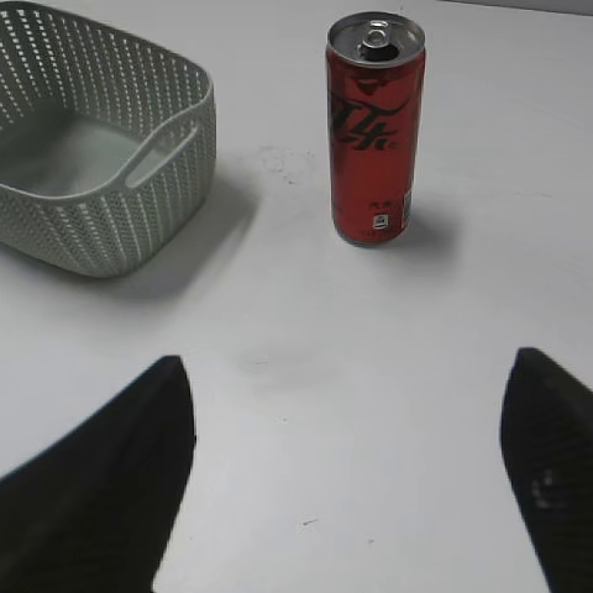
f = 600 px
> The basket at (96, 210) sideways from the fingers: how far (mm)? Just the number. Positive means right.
-141
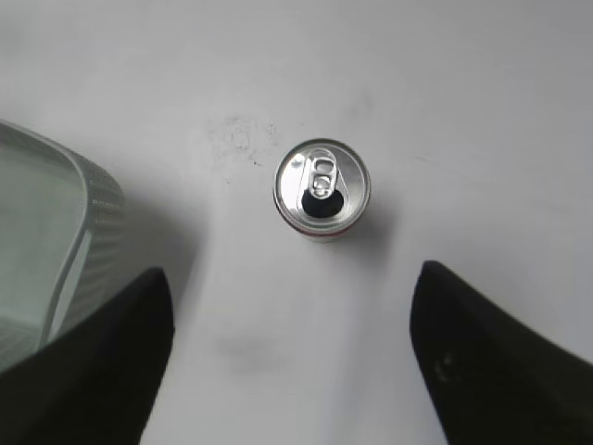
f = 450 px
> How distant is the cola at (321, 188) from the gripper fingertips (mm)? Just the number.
134
